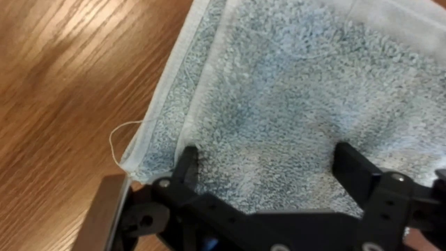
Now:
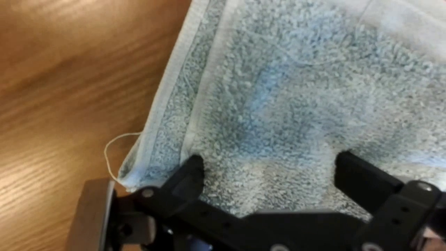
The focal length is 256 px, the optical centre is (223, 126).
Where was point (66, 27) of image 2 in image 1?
out of view
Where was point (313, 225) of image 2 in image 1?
on the gripper
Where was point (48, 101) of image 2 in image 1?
out of view
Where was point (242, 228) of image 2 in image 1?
on the gripper
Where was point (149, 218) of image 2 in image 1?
on the gripper
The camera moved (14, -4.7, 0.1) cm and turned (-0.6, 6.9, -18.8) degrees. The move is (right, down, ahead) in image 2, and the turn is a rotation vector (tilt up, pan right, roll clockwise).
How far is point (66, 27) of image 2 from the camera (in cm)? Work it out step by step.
In image 1: out of view, so can't triangulate
Depth by eye ≈ 12.6 cm
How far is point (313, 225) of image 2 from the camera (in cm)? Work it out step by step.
In image 1: it moves with the camera, so can't triangulate
Depth by eye ≈ 8.8 cm
